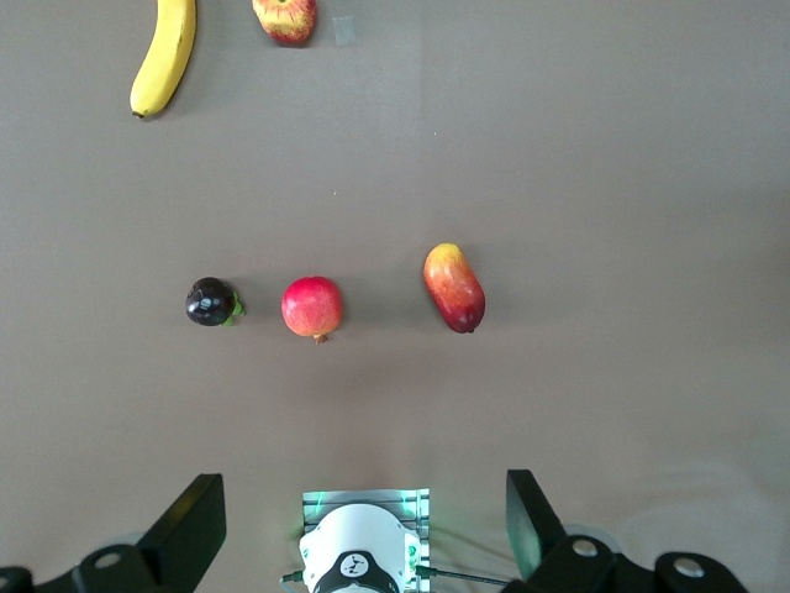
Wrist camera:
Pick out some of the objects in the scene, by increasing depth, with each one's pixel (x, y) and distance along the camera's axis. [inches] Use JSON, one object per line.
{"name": "yellow banana", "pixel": [166, 61], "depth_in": 21.2}
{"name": "red apple", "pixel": [310, 305], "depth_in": 23.1}

